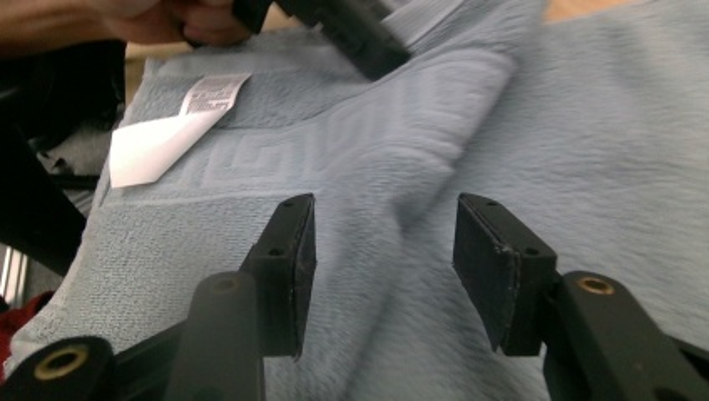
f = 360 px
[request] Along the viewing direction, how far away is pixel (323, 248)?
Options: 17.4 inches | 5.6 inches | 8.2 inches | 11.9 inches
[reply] 5.6 inches
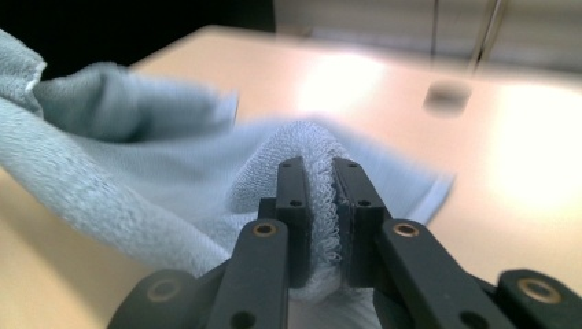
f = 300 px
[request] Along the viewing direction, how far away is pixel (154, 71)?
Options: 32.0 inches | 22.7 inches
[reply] 22.7 inches
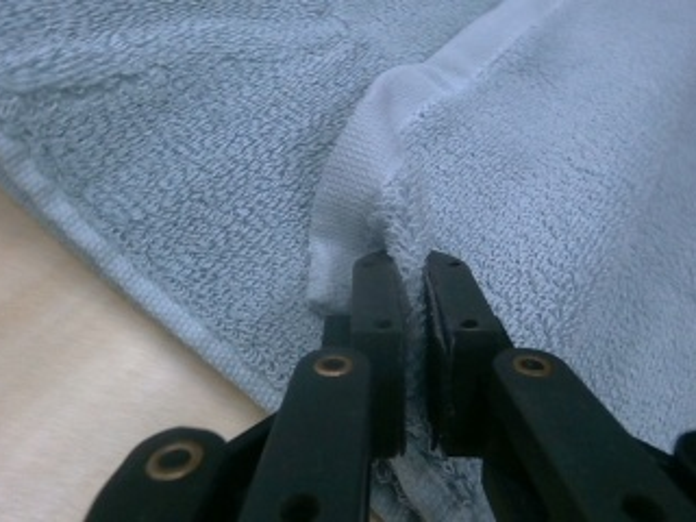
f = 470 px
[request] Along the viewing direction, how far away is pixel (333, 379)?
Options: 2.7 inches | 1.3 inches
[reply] 2.7 inches
